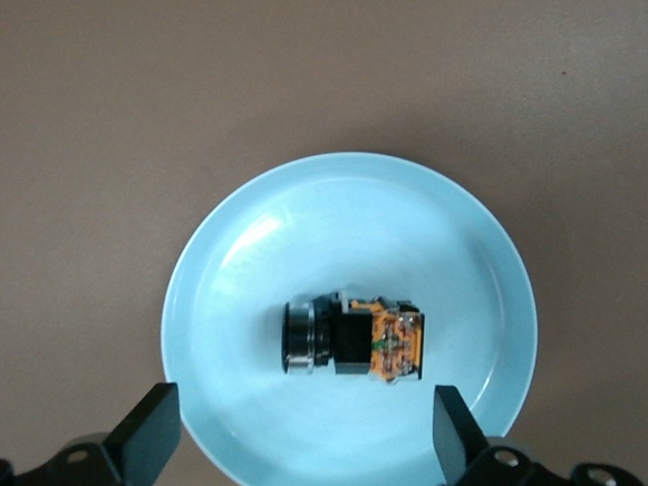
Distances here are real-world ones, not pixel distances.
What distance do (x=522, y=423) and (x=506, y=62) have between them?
0.635 ft

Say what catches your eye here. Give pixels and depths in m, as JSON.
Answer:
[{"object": "switch", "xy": [352, 341], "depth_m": 0.199}, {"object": "plate", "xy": [252, 263], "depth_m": 0.220}]

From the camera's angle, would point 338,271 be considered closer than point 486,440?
No

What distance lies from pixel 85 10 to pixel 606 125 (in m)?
0.27

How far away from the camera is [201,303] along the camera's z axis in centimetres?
21.9

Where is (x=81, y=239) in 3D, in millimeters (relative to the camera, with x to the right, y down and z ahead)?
(-126, -2, 226)

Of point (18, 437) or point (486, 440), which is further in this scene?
point (18, 437)

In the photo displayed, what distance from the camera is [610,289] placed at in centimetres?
22.8

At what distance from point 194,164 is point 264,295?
76 millimetres

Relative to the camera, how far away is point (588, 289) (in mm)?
228

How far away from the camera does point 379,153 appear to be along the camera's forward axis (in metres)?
0.22

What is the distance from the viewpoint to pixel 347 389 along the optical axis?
0.23 meters

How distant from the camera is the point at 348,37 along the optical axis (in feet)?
0.71

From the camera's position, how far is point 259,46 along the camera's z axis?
217 millimetres

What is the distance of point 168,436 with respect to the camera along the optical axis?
14.3cm

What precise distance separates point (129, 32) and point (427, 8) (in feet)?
0.49

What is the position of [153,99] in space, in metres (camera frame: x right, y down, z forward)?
(-0.086, -0.072, 0.220)
